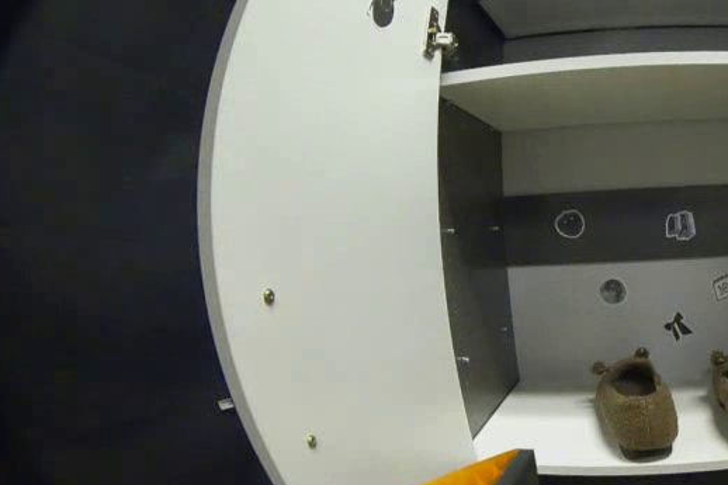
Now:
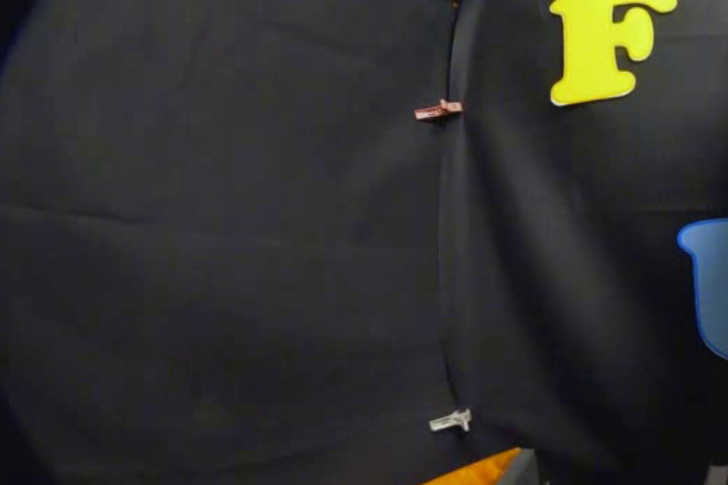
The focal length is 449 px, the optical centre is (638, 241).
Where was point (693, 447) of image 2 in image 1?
hidden
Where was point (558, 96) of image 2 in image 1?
hidden
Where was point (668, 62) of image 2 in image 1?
hidden
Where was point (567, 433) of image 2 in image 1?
hidden
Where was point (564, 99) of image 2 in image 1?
hidden
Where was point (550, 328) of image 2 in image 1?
hidden
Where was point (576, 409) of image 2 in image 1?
hidden
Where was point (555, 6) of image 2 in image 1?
hidden
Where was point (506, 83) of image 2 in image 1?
hidden
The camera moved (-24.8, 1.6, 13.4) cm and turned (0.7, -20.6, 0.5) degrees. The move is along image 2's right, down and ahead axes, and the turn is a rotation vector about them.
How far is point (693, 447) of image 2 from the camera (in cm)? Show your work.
In image 1: hidden, so can't triangulate
Estimated depth ≈ 88.9 cm
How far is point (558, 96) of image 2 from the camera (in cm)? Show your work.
In image 1: hidden, so can't triangulate
Estimated depth ≈ 90.5 cm
